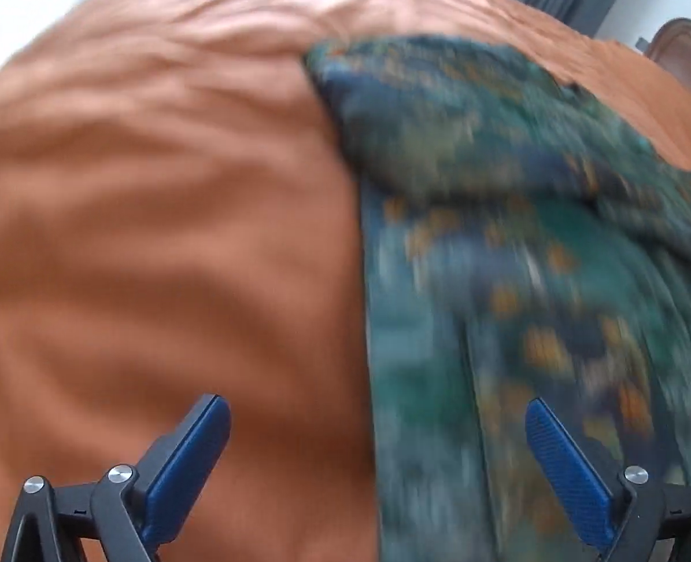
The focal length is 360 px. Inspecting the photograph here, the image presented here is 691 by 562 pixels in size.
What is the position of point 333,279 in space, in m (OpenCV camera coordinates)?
(-0.006, -0.001, 0.188)

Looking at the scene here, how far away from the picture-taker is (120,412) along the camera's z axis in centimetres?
12.2

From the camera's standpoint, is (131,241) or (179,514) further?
(131,241)

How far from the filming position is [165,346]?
145 mm

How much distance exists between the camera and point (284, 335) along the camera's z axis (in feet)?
0.539

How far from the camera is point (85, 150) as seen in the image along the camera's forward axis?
197mm

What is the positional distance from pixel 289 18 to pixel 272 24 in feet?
0.120

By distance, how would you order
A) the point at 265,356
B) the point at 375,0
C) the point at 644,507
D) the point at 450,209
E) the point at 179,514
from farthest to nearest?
the point at 375,0
the point at 450,209
the point at 265,356
the point at 179,514
the point at 644,507

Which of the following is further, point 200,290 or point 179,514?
point 200,290

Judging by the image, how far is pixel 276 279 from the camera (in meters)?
0.178

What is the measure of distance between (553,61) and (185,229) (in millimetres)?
881

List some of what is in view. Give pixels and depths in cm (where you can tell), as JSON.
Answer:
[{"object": "green patterned garment", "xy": [524, 272]}, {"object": "bed", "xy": [148, 215], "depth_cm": 17.8}]

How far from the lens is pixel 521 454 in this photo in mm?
123

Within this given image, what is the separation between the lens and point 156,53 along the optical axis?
0.910 ft

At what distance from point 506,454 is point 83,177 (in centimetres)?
28.4

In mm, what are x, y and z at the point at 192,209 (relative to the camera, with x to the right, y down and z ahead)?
(-88, -41, 188)

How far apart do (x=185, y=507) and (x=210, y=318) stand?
0.320 ft

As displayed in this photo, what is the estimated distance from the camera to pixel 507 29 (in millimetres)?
662
